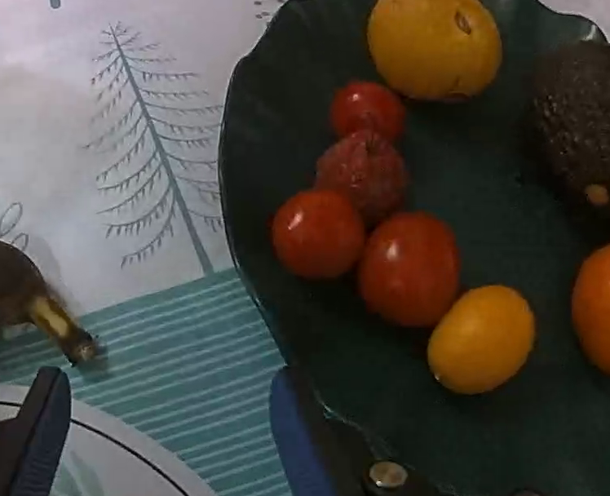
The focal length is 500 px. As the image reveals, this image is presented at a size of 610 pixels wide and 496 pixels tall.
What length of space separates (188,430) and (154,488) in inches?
0.86

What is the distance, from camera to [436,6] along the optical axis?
0.17 meters

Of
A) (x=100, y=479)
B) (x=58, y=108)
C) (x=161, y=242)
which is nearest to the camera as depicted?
(x=100, y=479)

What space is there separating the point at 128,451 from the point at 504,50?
0.786ft

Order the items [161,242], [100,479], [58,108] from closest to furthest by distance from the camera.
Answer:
[100,479], [161,242], [58,108]

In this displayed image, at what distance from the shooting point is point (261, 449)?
147 mm

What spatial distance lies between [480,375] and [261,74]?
0.13 metres

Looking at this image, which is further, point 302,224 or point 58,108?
point 58,108

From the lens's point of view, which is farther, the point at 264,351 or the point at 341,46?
the point at 341,46

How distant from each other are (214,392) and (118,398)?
3.1cm

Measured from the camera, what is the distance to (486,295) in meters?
0.14

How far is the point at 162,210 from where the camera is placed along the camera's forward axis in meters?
0.18

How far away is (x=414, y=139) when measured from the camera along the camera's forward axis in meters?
0.20

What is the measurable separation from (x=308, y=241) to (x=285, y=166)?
3.7 cm

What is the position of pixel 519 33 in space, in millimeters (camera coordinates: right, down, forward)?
(116, -106, 223)

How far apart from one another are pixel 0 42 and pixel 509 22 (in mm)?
268

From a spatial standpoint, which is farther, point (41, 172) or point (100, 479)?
point (41, 172)

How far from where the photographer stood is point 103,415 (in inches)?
5.70

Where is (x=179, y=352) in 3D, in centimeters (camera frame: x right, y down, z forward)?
(-4.0, 3.4, 15.7)

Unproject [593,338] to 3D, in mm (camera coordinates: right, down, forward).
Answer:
(101, 29, 149)

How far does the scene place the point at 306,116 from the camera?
184mm

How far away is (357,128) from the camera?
176 mm

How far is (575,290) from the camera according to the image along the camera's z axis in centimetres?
16.1
